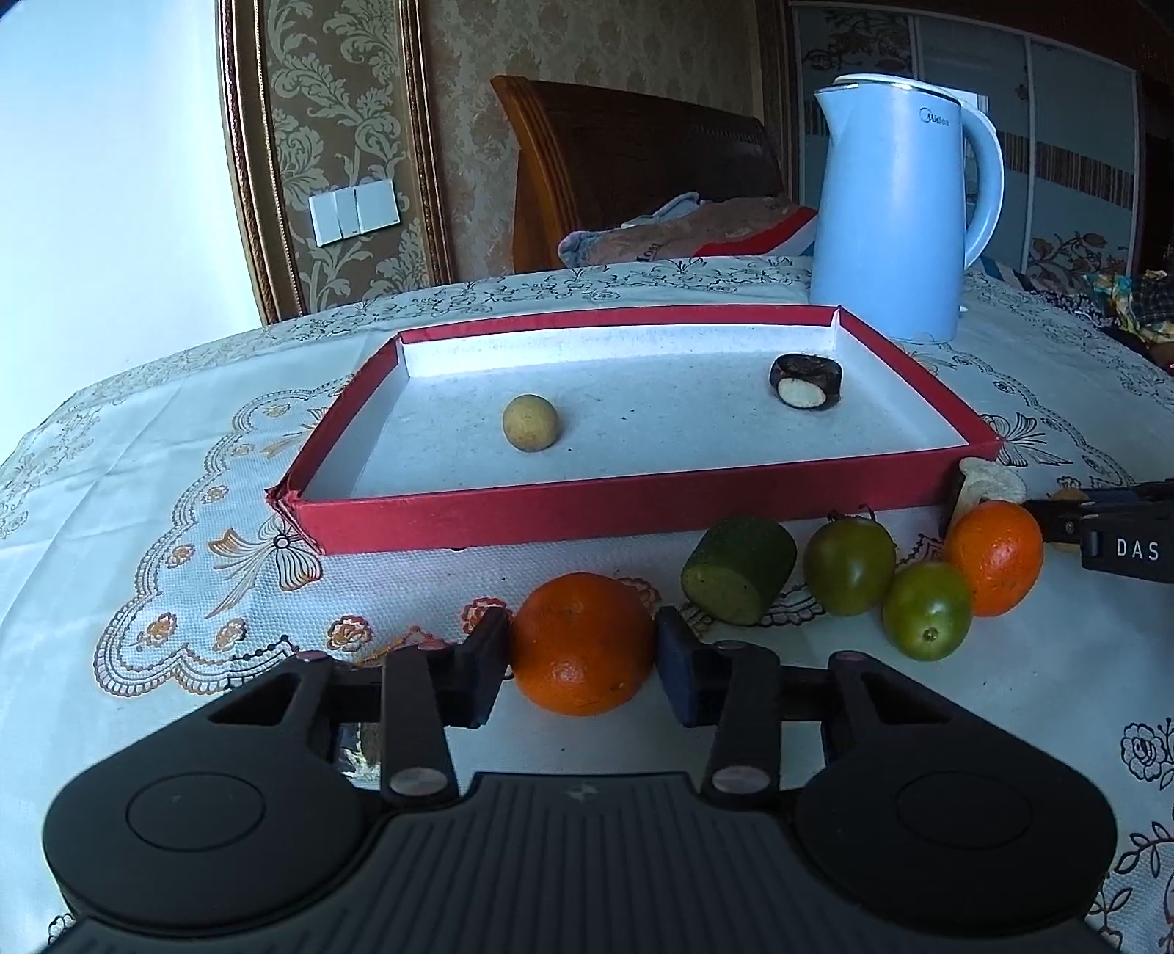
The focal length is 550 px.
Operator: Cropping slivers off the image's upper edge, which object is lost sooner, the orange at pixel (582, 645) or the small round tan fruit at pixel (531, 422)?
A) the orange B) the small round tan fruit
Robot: B
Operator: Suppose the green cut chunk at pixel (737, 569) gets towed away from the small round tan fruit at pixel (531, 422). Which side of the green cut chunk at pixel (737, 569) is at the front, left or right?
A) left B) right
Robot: B
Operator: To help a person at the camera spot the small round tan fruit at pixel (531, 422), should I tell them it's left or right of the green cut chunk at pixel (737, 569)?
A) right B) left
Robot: B
